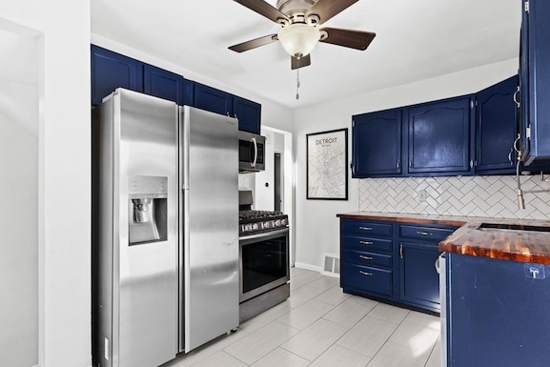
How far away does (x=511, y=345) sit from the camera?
49.2 inches

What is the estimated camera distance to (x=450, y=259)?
1.42 m

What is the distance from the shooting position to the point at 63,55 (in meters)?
1.82

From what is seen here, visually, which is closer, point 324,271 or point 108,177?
point 108,177

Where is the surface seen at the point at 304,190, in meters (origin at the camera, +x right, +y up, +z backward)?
(0.49, -0.11, -4.56)

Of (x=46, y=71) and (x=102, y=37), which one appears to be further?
(x=102, y=37)

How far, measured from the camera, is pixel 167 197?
2.03 meters

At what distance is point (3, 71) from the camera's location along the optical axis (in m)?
2.40

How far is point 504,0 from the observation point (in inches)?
76.6

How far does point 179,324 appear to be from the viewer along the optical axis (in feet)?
6.89

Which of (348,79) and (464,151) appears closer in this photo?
(464,151)

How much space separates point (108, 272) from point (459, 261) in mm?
2103

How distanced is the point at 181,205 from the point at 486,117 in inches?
115

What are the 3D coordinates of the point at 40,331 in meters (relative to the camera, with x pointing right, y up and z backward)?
(-1.41, -0.89, -1.71)

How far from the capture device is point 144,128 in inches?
75.3

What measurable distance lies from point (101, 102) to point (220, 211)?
1.20m

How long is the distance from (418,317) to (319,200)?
81.9 inches

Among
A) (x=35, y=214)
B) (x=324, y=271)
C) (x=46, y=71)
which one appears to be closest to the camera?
(x=46, y=71)

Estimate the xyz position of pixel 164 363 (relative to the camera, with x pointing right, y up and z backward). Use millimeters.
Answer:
(-798, -1305, -2034)

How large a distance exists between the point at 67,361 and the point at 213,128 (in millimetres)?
1842

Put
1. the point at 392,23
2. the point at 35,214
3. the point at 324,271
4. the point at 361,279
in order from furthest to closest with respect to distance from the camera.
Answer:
1. the point at 324,271
2. the point at 361,279
3. the point at 35,214
4. the point at 392,23

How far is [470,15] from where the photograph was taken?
2.13 m

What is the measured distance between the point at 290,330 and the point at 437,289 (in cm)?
151
